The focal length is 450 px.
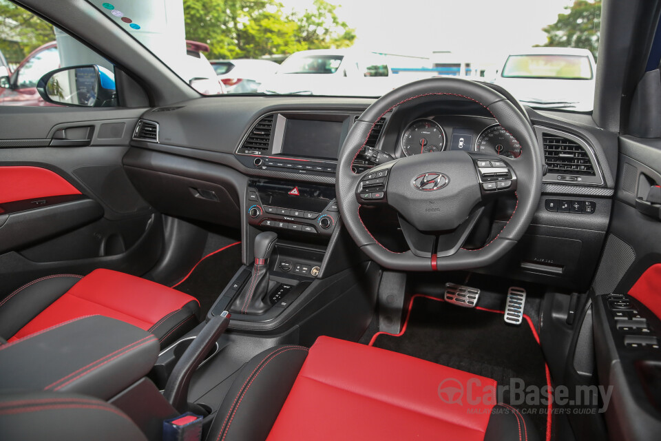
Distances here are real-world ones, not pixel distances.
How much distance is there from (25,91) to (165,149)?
84 cm

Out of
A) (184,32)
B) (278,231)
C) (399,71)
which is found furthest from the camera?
(184,32)

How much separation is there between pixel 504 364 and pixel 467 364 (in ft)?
0.56

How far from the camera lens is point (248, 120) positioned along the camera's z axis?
2.19 m

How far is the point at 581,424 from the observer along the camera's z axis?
140cm

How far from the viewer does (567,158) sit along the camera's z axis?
5.59 ft

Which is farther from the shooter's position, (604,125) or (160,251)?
(160,251)

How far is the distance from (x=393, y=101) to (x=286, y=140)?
0.82 m

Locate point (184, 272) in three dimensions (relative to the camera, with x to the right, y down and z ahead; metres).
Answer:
(-0.94, 0.33, 2.92)

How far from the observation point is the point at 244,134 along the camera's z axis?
2.18m

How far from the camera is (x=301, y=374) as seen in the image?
3.94 feet

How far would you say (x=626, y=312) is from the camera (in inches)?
49.8

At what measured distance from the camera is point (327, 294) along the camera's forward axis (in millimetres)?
2047

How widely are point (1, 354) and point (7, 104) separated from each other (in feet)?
6.48

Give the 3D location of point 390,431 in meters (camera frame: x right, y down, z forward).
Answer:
(0.14, 0.48, 1.05)

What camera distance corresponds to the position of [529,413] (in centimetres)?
187

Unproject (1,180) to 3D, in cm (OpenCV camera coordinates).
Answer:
(-145, -18, 201)

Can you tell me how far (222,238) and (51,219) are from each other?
105cm

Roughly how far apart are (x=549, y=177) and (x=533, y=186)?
52cm

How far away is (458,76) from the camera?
133cm

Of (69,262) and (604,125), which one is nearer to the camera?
(604,125)

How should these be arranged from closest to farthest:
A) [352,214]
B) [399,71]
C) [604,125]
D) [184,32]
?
[352,214], [604,125], [399,71], [184,32]

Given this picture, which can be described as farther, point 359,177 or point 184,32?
point 184,32
